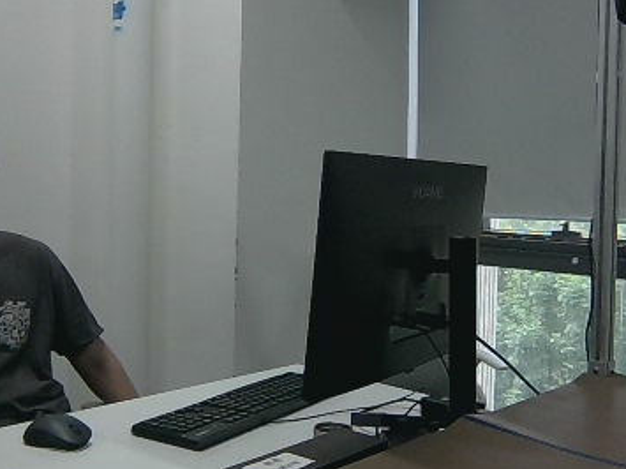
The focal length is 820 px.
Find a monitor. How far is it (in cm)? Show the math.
Location: (392, 210)
Edges: (387, 379), (407, 160)
Span in the image = √((407 − 387)² + (379 − 160)²) = 220 px
Actual span ≈ 31.5 cm
Distance from the camera = focal length × actual span ÷ span in the image = 820 × 31.5 ÷ 220 = 117.4 cm
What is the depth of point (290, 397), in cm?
146.3
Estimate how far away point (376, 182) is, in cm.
109.2
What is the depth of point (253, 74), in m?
2.412
